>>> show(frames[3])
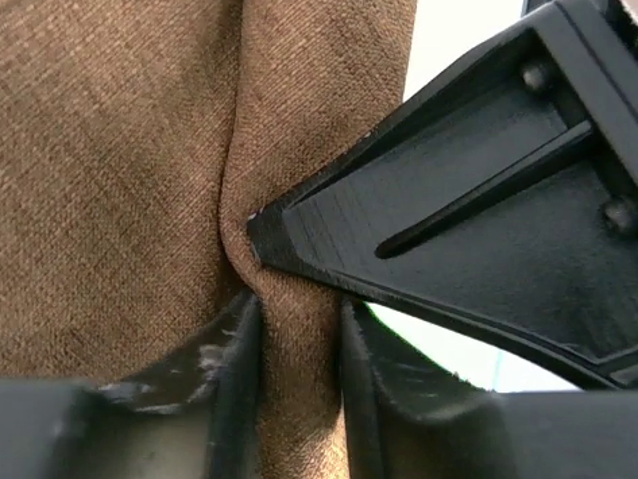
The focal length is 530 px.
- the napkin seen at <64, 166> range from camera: 10.2 centimetres
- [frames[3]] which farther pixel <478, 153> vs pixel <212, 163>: Pixel <212, 163>
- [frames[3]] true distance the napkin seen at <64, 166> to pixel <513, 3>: 26.6 centimetres
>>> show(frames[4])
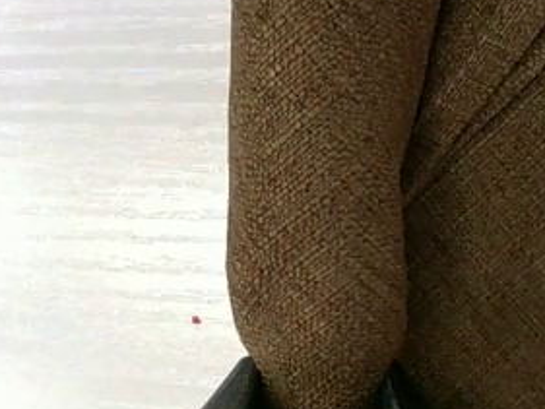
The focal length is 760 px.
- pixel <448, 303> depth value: 14.0 centimetres
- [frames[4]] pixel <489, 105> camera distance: 13.4 centimetres
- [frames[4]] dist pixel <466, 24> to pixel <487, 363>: 6.2 centimetres
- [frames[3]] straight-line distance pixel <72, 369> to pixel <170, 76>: 6.8 centimetres
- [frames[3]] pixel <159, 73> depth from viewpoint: 11.6 centimetres
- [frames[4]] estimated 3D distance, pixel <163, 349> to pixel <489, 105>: 8.5 centimetres
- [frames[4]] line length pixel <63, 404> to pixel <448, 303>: 9.3 centimetres
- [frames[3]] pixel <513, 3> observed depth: 28.5 centimetres
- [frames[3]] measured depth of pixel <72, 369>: 11.0 centimetres
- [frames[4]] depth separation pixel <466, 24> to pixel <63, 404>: 4.3 centimetres
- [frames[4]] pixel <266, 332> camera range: 12.8 centimetres
